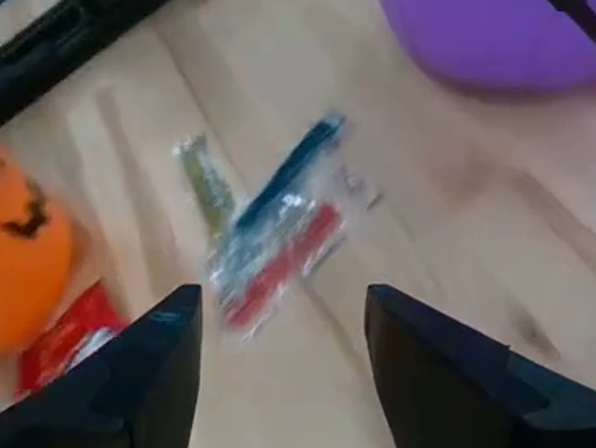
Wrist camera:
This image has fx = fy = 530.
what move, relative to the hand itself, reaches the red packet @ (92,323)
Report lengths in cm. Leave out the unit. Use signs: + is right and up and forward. [-10.2, -10.9, 17.5]
